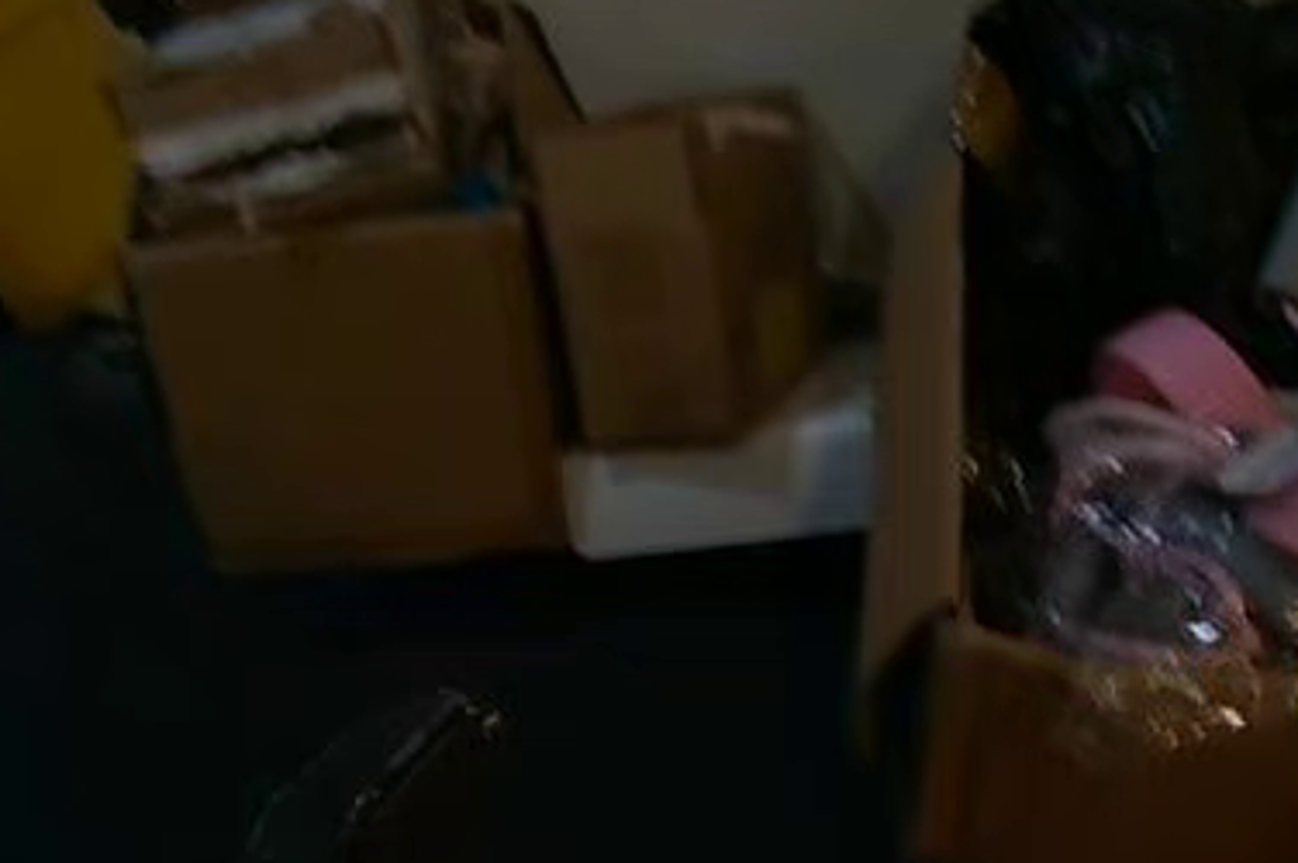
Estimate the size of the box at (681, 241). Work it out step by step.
True span ≈ 22.2 cm
Endpoints: (667, 109), (704, 438)
Apparent span = √((704 − 667)² + (438 − 109)²) = 331 px
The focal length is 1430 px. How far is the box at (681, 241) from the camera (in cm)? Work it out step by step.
Depth = focal length × true span ÷ apparent span = 1430 × 22.2 ÷ 331 = 95.9 cm
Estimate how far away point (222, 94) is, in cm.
92.5
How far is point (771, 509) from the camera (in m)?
1.02
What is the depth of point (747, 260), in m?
0.98
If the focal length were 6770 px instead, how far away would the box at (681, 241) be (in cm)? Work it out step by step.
Depth = focal length × true span ÷ apparent span = 6770 × 22.2 ÷ 331 = 454.1 cm
